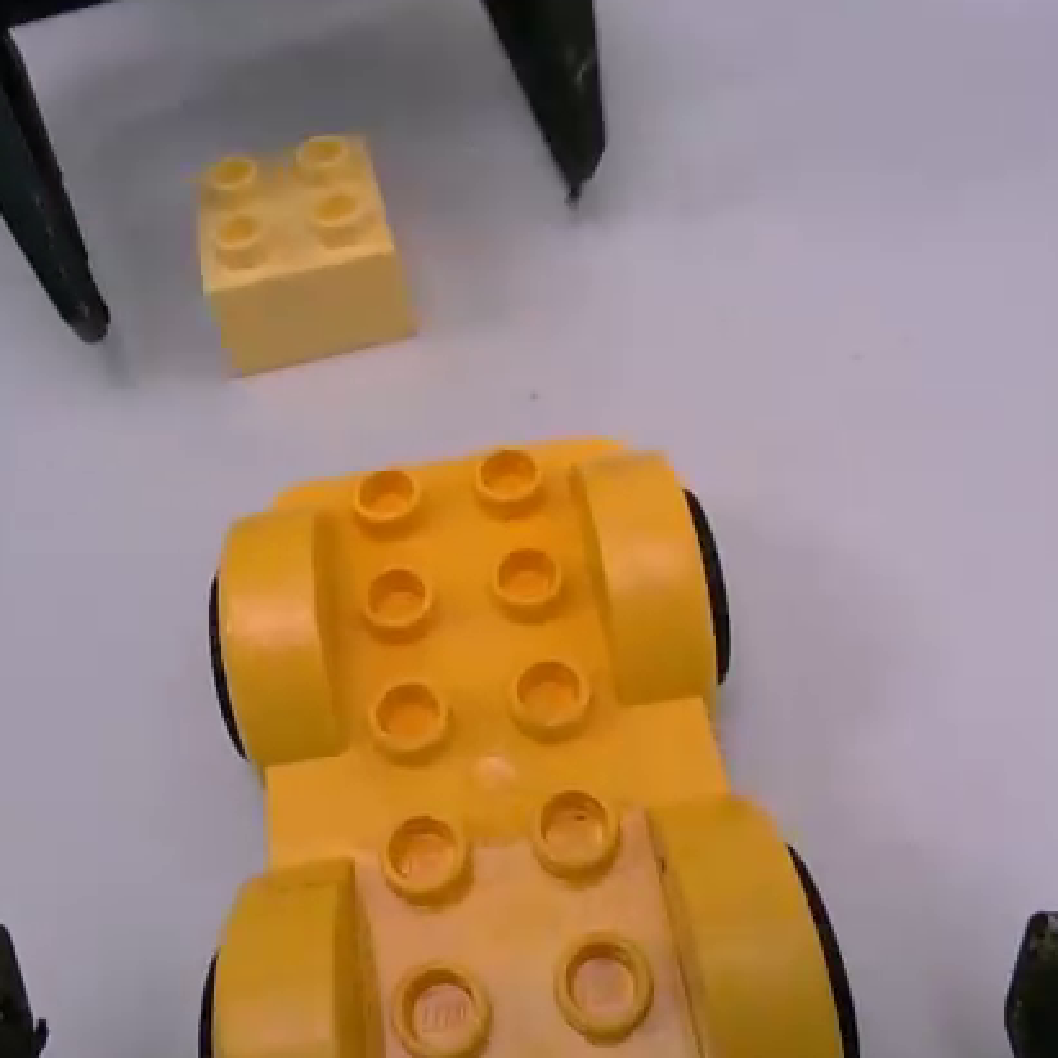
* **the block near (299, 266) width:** 0.032 m.
